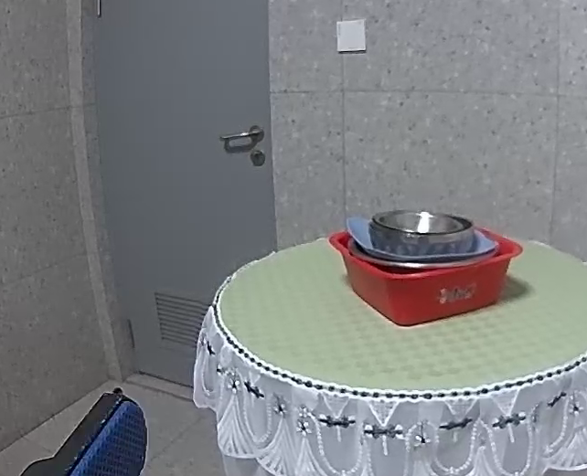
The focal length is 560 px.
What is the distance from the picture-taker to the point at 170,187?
6.197 feet

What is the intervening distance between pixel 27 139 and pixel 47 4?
0.498 m

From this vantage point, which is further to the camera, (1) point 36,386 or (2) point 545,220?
(1) point 36,386

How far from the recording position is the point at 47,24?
192.1 cm

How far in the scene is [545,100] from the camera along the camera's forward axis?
1.353 metres

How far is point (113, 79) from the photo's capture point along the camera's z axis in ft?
6.165

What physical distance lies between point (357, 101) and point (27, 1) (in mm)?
1266

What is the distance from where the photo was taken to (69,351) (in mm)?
2172

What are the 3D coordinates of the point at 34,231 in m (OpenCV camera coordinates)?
(-0.956, -0.023, 2.010)

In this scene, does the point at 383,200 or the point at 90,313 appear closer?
the point at 383,200

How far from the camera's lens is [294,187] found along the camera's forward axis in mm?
1695

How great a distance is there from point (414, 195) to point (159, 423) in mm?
1140

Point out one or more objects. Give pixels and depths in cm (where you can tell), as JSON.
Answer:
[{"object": "red plastic basin", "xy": [426, 280]}, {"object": "steel bowl", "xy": [421, 228]}, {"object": "blue plate", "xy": [474, 248]}, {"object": "grey door", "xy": [186, 114], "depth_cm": 178.5}, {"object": "round table", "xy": [305, 324]}]

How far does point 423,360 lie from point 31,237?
179.7cm

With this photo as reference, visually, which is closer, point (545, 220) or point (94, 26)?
point (545, 220)

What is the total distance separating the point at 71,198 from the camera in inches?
84.77

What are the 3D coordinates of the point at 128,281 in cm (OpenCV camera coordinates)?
(-60.4, 15.8, 208.3)

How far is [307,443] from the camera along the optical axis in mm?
535
